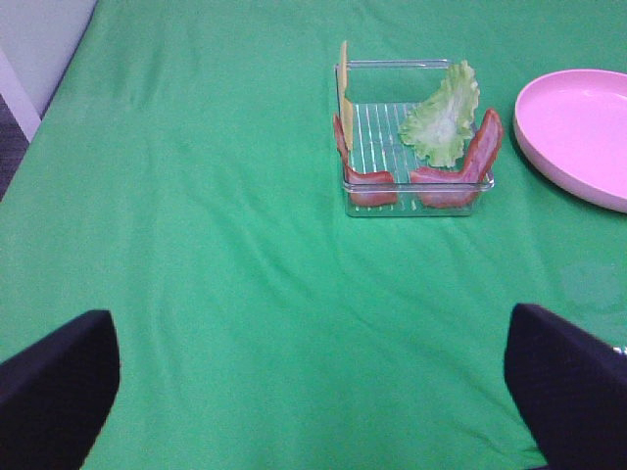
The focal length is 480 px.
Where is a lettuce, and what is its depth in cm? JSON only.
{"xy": [436, 127], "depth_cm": 52.6}
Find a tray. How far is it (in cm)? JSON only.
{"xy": [386, 88], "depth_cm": 58.8}
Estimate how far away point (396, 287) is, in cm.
41.2
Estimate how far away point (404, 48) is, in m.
0.645
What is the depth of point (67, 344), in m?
0.097
